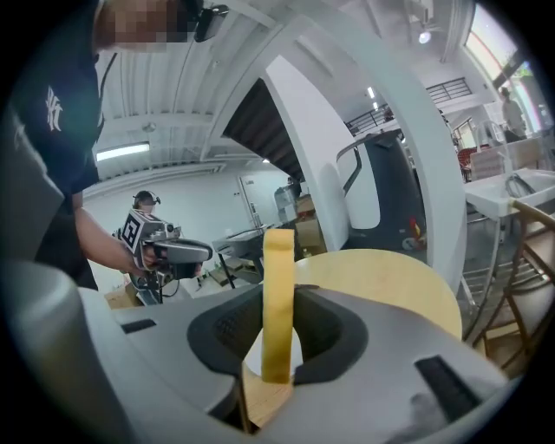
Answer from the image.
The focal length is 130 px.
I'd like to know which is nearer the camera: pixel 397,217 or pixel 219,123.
The nearer one is pixel 397,217.

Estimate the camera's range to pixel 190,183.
2.82 meters.

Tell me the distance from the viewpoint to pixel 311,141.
Roughly 1.19 meters.

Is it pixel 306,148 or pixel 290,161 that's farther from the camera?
I think pixel 290,161.

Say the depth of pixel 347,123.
About 4.28 meters.

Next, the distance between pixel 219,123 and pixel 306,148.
I'd say 1.53 meters.

